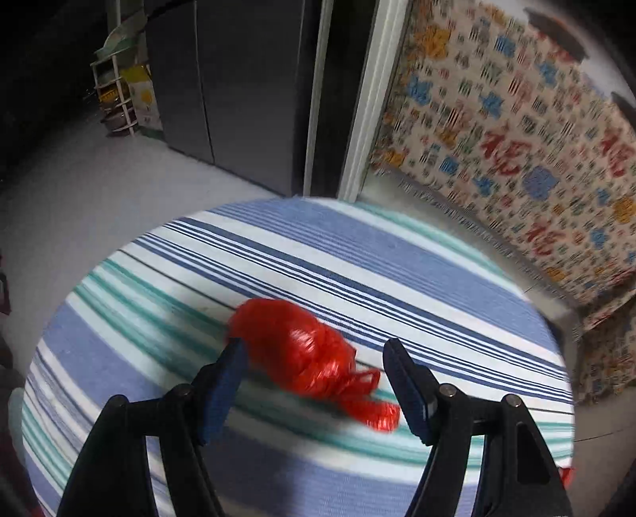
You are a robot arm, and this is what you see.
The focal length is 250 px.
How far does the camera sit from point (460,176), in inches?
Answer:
19.2
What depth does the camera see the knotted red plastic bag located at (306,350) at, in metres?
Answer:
0.123
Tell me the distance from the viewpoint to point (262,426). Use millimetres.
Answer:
133
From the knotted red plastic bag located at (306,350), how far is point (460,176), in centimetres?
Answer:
58.6
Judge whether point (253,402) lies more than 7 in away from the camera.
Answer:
No
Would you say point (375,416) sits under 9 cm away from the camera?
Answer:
No
